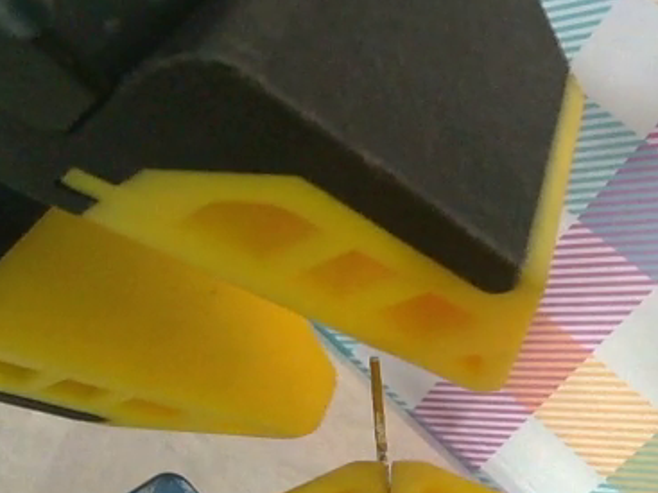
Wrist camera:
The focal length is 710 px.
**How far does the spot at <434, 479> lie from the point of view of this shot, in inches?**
about 3.3 inches

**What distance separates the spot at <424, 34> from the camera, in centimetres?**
about 6.3 centimetres

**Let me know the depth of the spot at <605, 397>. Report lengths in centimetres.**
about 62.5 centimetres

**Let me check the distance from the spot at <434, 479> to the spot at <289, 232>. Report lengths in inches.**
about 1.6 inches

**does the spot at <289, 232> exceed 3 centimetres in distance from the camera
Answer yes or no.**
yes

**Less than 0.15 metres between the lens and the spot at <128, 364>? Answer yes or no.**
yes

